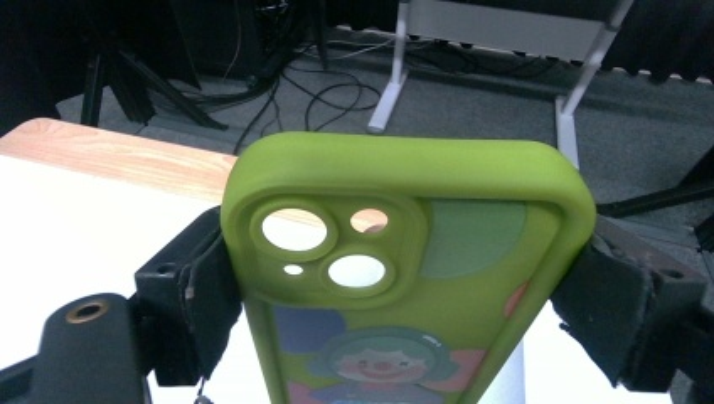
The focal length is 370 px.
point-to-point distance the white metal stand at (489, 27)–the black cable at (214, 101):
1.16 meters
